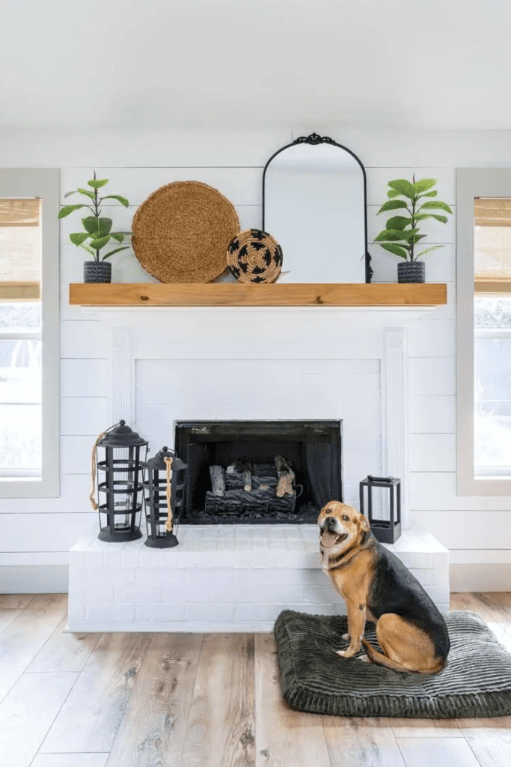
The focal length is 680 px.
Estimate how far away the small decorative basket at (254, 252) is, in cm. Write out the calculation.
Edge pixels: (226, 256), (282, 256)
Real size ≈ 26.1 cm
Size in pixels = 282 − 226 = 56 px
Distance from the camera = focal length × real size / size in pixels = 680 × 26.1 / 56 = 316.9 cm
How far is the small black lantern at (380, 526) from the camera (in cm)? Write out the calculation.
Edge pixels: (379, 477), (380, 542)
Real size ≈ 30.4 cm
Size in pixels = √((380 − 379)² + (542 − 477)²) = 65 px
Distance from the camera = focal length × real size / size in pixels = 680 × 30.4 / 65 = 318.0 cm
